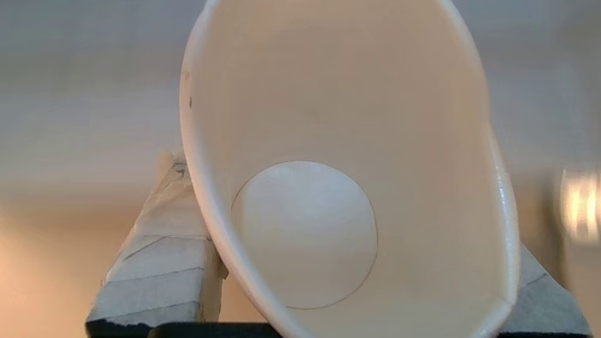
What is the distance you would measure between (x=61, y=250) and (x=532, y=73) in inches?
10.87

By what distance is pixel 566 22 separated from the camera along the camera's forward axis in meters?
0.206

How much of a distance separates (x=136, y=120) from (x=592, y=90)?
0.223 meters

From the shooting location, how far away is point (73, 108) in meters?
0.214

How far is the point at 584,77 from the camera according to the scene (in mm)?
200

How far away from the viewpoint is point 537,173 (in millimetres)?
203

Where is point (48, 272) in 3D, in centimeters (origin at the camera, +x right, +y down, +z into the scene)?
(-14.8, 6.1, 23.7)

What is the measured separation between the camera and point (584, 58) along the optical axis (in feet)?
0.654

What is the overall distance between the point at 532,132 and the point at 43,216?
272mm

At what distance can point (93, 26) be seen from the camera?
8.41 inches

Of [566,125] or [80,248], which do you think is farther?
[80,248]

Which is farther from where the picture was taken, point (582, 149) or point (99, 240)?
point (99, 240)

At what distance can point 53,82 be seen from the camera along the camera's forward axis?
8.42 inches

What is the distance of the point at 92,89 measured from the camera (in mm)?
212

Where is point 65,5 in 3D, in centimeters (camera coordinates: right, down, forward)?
(-12.9, -8.9, 21.5)

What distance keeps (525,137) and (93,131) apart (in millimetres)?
219
